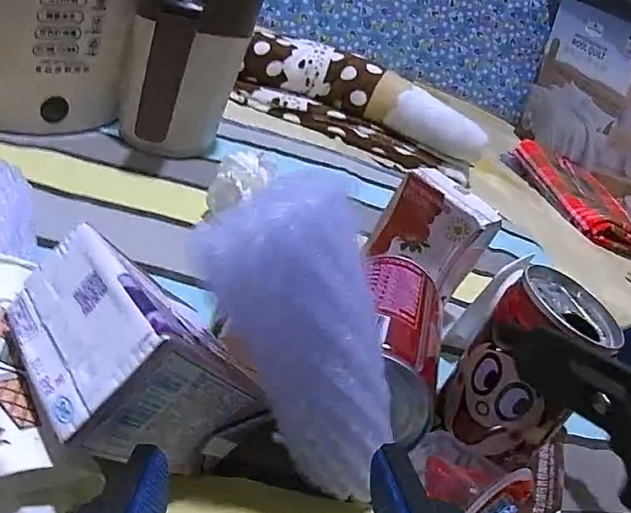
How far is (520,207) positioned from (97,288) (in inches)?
33.26

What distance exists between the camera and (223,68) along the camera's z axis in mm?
337

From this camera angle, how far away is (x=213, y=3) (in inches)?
11.75

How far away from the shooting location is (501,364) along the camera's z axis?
0.572 ft

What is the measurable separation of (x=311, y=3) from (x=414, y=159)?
2.605ft

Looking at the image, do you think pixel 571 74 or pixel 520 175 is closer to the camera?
pixel 520 175

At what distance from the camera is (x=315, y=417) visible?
0.14 meters

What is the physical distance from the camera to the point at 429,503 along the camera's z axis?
9.1 cm

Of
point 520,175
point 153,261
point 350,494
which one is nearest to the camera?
point 350,494

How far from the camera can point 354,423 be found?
143 mm

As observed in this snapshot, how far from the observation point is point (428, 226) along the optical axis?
269mm

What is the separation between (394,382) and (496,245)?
0.30m

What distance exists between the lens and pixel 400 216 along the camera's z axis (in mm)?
277

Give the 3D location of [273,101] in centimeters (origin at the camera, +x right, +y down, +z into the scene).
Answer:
(-6.1, -23.9, 77.5)

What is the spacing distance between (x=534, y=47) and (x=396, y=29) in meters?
0.45

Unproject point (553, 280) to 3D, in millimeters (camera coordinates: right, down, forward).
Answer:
(93, 7, 187)

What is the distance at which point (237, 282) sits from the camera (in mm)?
122

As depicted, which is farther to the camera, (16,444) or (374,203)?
(374,203)

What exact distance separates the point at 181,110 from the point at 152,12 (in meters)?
0.07

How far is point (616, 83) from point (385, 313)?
1.27m

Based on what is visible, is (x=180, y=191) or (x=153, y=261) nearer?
(x=153, y=261)

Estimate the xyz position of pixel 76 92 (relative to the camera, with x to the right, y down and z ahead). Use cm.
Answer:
(-16.4, -12.0, 32.5)

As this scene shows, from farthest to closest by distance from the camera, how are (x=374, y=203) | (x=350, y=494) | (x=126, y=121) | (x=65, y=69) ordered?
(x=374, y=203)
(x=126, y=121)
(x=65, y=69)
(x=350, y=494)
